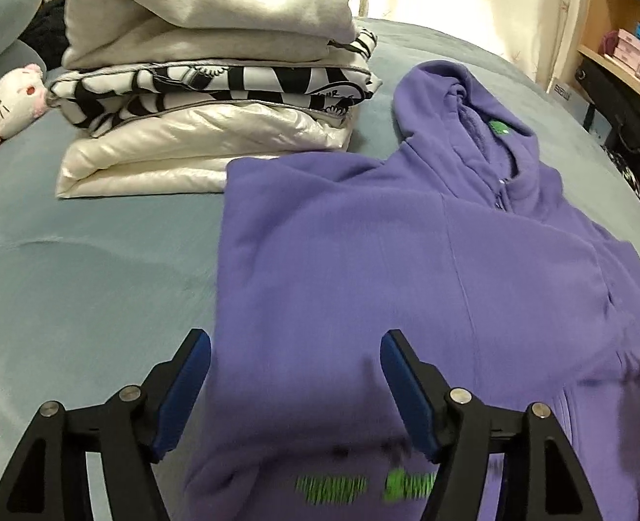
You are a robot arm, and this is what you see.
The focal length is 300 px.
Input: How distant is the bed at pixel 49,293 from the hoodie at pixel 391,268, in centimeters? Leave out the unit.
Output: 25.4
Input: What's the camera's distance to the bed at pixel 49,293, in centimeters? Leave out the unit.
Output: 16.1
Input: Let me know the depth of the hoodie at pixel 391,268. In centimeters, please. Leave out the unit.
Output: 18.5
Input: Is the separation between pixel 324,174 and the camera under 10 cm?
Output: No
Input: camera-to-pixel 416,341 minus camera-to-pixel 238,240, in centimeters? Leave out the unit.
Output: -3.0
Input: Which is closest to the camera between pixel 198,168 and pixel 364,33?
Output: pixel 198,168
